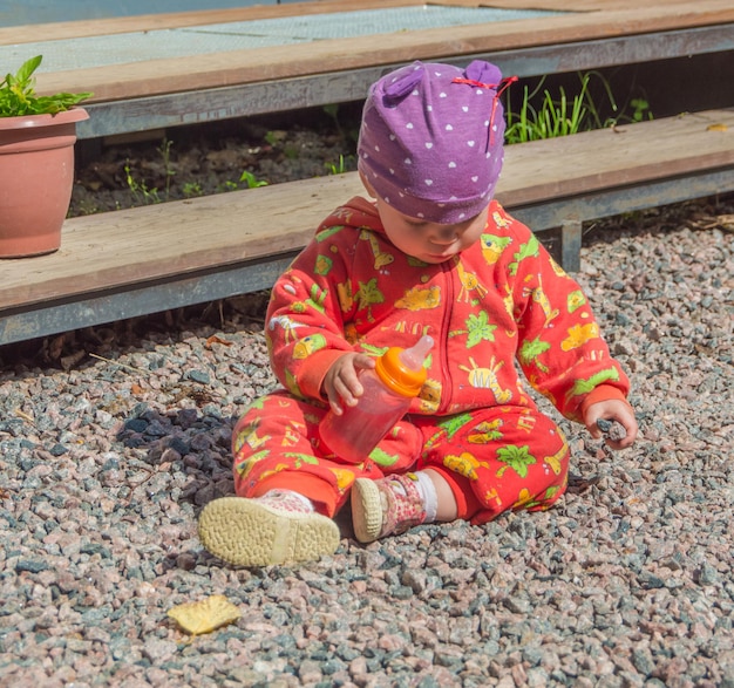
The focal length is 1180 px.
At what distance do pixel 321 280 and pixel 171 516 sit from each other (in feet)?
1.90

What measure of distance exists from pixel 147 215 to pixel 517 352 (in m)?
1.54

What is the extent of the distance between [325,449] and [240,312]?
4.56ft

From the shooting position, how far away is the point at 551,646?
1.97 m

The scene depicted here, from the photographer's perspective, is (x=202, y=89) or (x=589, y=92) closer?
(x=202, y=89)

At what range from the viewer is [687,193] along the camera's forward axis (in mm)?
4305

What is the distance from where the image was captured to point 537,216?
3.93 m

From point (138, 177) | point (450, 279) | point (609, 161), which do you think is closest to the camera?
point (450, 279)

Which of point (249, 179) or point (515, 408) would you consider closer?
point (515, 408)

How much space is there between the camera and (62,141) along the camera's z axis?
3139mm

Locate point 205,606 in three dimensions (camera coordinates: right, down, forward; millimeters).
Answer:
(-279, 455, 2049)

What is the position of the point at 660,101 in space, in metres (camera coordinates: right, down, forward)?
(1.37, -1.13, 5.50)

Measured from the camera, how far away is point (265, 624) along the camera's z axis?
6.64 feet

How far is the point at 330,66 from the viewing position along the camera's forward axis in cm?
382

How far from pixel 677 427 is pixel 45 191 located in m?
1.76

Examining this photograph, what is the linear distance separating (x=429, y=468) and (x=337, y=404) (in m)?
0.30

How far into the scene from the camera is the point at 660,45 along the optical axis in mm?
4594

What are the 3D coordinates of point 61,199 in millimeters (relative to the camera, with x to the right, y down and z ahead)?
(-827, -391, 3203)

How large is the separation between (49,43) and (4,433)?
2.41m

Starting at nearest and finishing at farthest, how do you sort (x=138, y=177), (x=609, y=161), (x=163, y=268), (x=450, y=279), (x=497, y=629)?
(x=497, y=629)
(x=450, y=279)
(x=163, y=268)
(x=609, y=161)
(x=138, y=177)

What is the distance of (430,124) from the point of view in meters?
2.19

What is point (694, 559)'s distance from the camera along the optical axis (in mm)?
2273

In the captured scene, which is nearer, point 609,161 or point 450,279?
point 450,279
